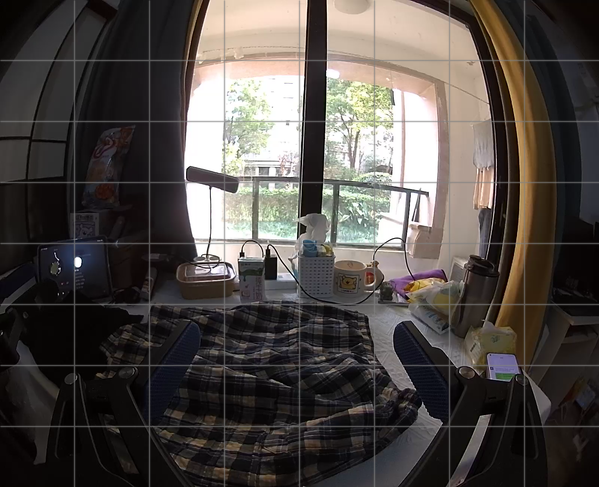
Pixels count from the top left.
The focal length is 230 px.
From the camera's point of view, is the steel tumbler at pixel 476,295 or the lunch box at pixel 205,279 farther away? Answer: lunch box
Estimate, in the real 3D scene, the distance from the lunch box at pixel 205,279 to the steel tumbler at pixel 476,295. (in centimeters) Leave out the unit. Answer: 63.0
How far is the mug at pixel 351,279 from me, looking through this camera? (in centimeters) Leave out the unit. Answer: 59.9
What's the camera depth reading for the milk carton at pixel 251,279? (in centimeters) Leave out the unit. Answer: 57.4
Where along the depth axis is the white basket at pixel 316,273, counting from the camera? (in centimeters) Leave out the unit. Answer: 59.3
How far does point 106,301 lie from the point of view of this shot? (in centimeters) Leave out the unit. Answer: 45.0
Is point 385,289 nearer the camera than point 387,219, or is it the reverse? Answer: point 385,289
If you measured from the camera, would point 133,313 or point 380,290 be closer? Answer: point 133,313
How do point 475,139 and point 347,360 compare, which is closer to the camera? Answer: point 347,360
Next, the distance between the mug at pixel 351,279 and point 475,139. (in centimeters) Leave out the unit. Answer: 171.2
